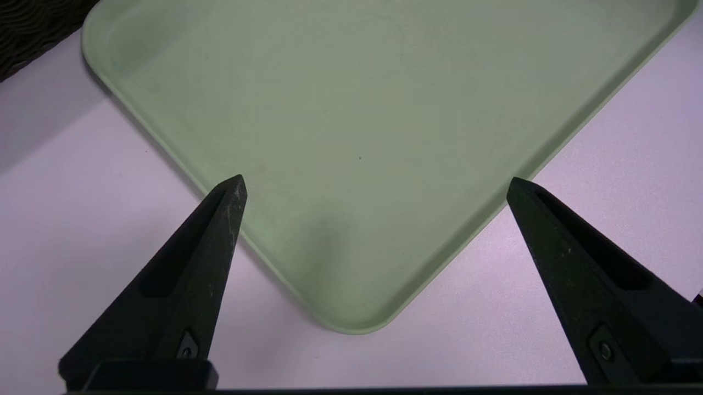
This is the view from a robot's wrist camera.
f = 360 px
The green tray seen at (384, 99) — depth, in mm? 242 mm.
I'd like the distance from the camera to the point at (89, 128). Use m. 0.223 m.
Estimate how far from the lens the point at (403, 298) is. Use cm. 21.9 cm.
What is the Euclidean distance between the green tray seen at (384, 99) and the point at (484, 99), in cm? 7.1 cm.
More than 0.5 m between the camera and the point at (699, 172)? No.
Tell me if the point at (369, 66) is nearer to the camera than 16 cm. No.
